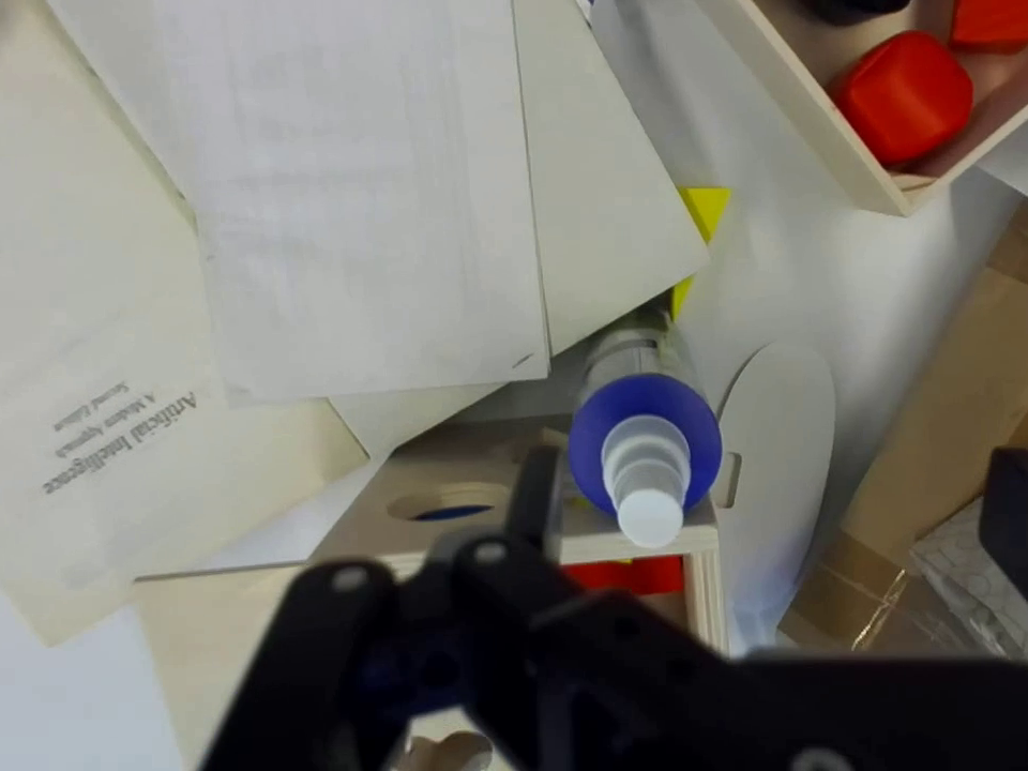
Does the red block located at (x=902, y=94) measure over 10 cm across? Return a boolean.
false
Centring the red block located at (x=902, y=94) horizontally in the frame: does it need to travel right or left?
left
